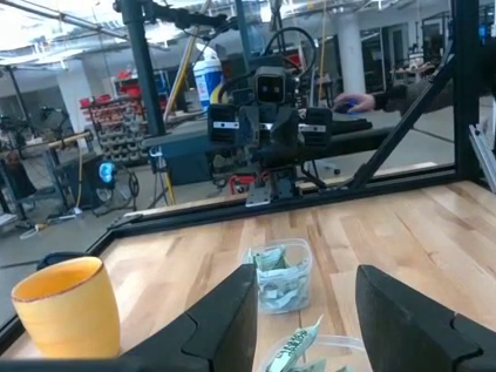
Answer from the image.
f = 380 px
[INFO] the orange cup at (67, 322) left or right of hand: left
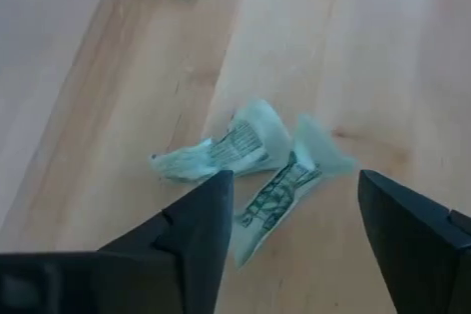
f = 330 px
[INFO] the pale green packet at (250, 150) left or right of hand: left
